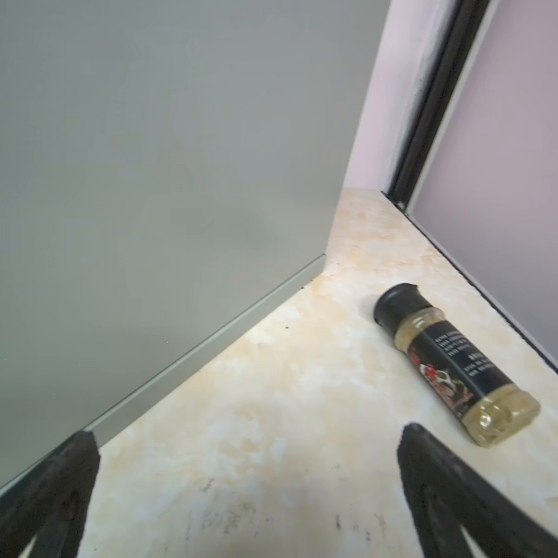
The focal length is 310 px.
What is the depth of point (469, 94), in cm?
43.0
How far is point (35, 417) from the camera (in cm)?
13.5
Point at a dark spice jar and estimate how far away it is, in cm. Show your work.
Location: (494, 408)
Endpoints: (431, 385), (471, 343)
Span in the image = √((471 - 431)² + (385 - 343)²) = 58 px
Actual span ≈ 3.6 cm
Distance = focal length · actual span / span in the image = 310 · 3.6 / 58 = 19.2 cm
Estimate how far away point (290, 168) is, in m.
0.199
